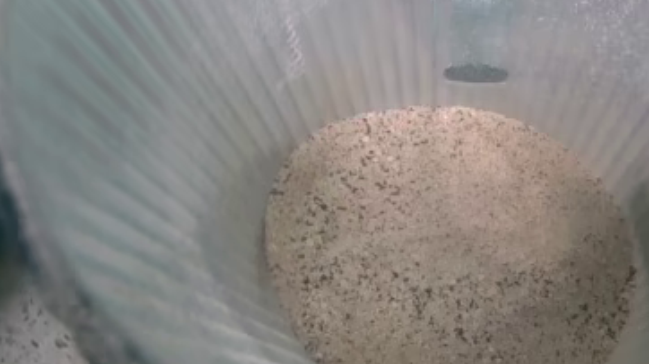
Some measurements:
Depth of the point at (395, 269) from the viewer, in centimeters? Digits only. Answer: 13.8
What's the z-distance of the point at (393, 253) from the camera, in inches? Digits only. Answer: 5.5
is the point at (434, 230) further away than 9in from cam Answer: no
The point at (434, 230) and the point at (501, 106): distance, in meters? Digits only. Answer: 0.040
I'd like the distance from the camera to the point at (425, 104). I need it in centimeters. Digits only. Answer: 15.6
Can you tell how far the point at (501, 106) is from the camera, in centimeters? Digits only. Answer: 15.2
